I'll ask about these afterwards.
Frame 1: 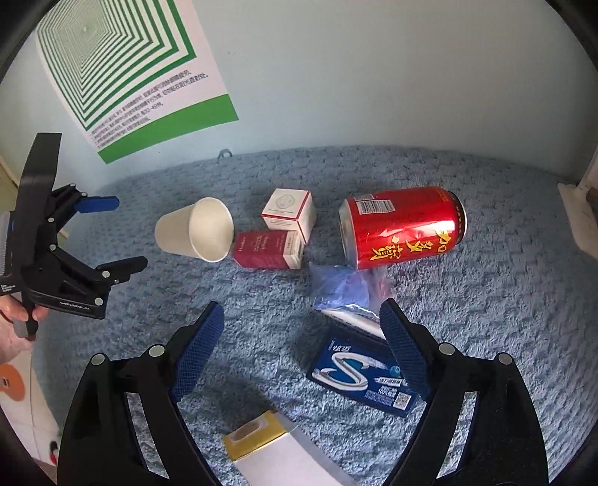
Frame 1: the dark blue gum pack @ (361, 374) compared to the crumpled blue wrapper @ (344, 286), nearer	the dark blue gum pack
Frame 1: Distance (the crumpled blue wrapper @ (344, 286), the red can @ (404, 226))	7 centimetres
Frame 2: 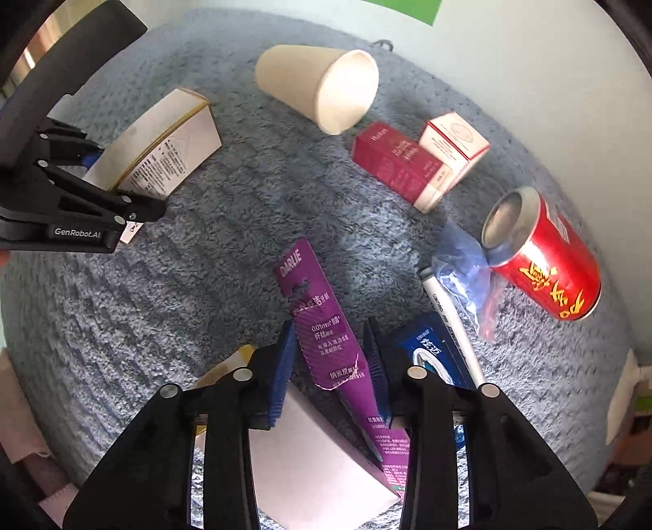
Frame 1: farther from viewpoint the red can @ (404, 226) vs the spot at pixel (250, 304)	the spot at pixel (250, 304)
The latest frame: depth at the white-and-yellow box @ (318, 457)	9 centimetres
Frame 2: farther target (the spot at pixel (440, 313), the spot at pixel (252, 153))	the spot at pixel (252, 153)
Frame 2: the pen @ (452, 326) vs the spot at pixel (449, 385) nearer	the spot at pixel (449, 385)
